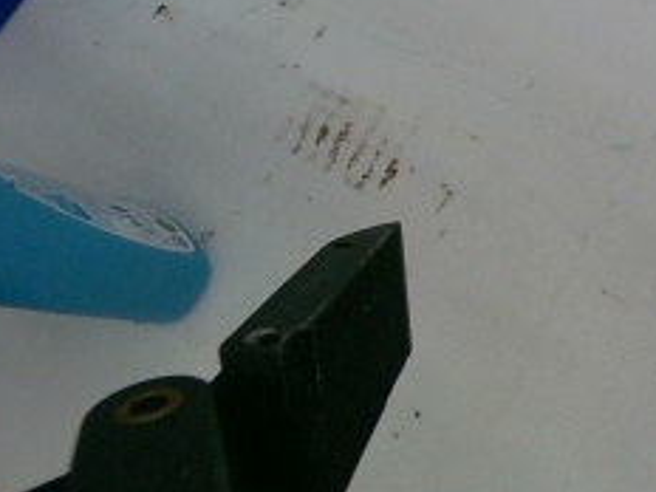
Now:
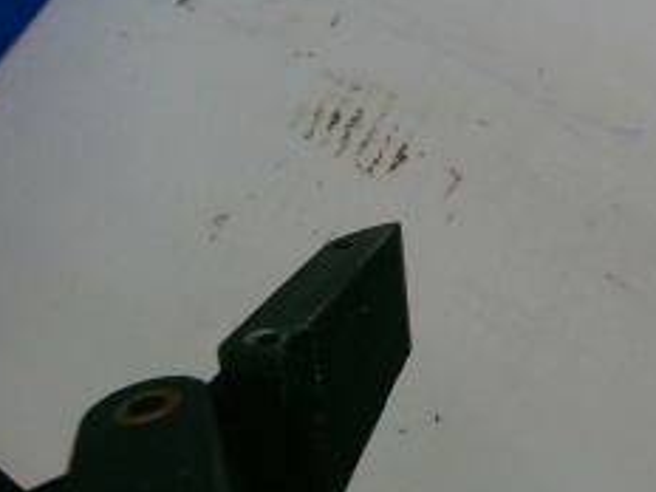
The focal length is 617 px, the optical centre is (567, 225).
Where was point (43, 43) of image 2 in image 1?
[12, 53]
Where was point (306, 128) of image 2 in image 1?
[293, 142]
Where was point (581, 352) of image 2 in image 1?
[576, 366]
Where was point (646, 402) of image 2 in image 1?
[641, 415]
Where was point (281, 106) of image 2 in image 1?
[266, 119]
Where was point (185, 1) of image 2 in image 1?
[162, 10]
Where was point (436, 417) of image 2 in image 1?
[433, 433]
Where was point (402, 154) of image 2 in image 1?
[393, 168]
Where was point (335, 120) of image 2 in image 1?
[322, 134]
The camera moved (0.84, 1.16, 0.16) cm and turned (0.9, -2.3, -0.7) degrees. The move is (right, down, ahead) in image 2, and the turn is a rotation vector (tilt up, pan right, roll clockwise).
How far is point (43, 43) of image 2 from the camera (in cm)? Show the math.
Same point in image 1: (12, 53)
Lens distortion: small
With the camera's turn undone = (12, 53) rotated by (-0.9, 2.3, 0.7) degrees = (59, 63)
Parallax in y = 63 - 43 = 20 px
Pixels from centre = 63 - 225 = -162 px
Depth = (focal length * move down - pixels from centre * move ahead) / parallax = (617 * 1.16 - (-162) * 0.16) / 20 = (715.72 - (-25.92)) / 20 = 741.64 / 20 = 37.1 cm
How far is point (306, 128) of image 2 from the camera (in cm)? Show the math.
Same point in image 1: (293, 142)
Lens distortion: small
With the camera's turn undone = (293, 142) rotated by (-0.9, 2.3, 0.7) degrees = (324, 150)
Parallax in y = 150 - 128 = 22 px
Pixels from centre = 150 - 225 = -75 px
Depth = (focal length * move down - pixels from centre * move ahead) / parallax = (617 * 1.16 - (-75) * 0.16) / 22 = (715.72 - (-12)) / 22 = 727.72 / 22 = 33.1 cm
